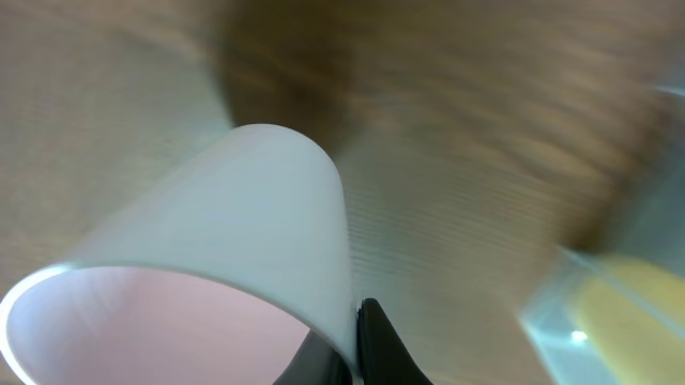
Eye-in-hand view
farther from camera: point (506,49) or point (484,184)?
point (484,184)
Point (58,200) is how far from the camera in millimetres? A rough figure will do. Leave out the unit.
181
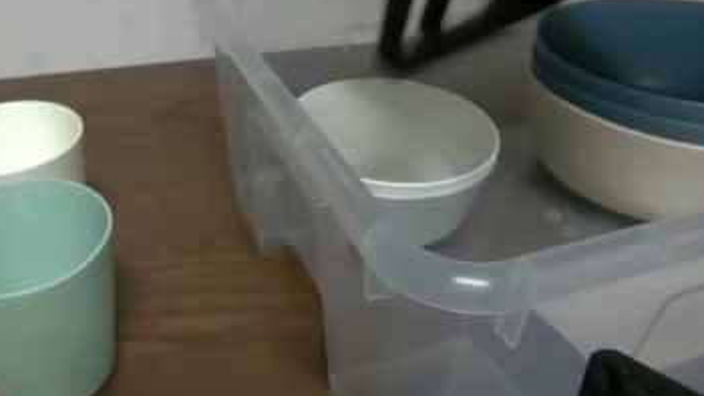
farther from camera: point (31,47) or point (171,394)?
point (31,47)
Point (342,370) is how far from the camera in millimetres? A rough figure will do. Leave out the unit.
280
